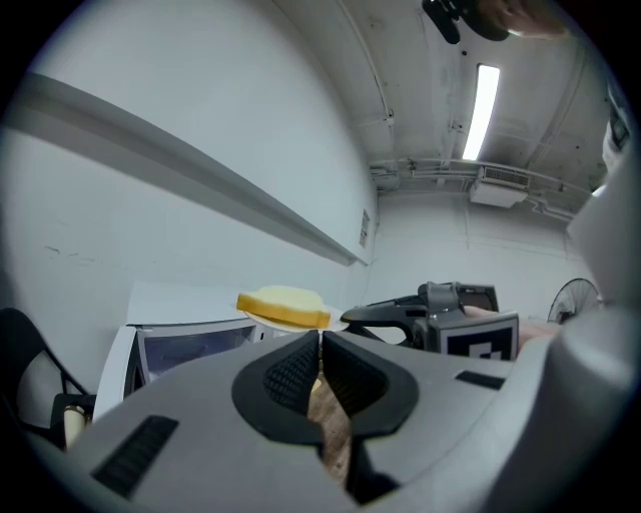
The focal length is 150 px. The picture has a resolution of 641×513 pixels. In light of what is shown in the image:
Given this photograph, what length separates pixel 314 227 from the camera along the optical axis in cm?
120.2

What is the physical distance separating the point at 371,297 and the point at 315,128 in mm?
2676

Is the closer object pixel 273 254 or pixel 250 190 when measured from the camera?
pixel 250 190

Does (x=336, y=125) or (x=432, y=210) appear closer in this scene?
(x=336, y=125)

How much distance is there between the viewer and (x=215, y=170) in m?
0.563

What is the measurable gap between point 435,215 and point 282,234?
2.994m

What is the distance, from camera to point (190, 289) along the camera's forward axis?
0.425 m

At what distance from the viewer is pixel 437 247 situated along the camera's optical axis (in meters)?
2.398

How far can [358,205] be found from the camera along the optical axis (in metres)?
1.997

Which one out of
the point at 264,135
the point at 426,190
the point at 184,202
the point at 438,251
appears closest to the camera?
the point at 184,202

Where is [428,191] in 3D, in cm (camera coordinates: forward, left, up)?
(264.7, -224.3, 134.5)

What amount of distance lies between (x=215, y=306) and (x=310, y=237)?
3.668 feet

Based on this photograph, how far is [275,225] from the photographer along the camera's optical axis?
1035 millimetres

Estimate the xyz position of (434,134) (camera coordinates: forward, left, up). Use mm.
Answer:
(1530, -1639, 1761)

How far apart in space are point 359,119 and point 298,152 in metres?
1.425

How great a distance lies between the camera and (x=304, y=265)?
1.383m

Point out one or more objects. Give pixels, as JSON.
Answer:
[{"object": "bread", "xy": [285, 304]}]

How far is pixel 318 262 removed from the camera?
158.8 centimetres
